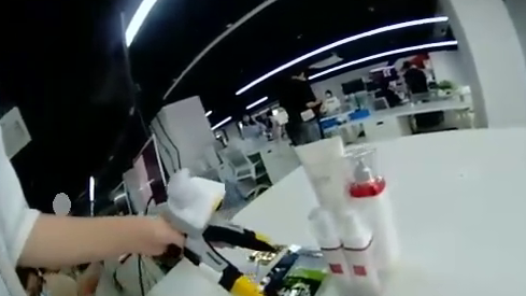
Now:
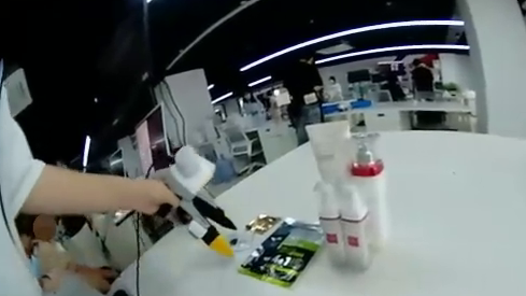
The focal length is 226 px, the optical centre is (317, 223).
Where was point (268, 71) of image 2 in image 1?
[263, 92]
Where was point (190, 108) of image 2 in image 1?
[191, 136]
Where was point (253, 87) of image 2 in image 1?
[251, 109]
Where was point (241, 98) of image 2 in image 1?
[240, 121]
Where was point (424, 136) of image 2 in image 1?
[424, 139]
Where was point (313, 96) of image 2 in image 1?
[310, 112]
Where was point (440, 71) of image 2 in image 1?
[432, 70]
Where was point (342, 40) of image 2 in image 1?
[332, 52]
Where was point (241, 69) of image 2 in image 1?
[237, 92]
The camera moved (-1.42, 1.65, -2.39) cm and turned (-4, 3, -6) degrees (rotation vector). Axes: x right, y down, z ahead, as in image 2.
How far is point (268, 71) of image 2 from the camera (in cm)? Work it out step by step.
In image 1: (263, 92)
Lens distortion: too large to triangulate
Depth ≈ 417.9 cm
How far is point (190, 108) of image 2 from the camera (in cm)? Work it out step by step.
In image 1: (191, 136)
Lens distortion: too large to triangulate
Depth ≈ 361.7 cm
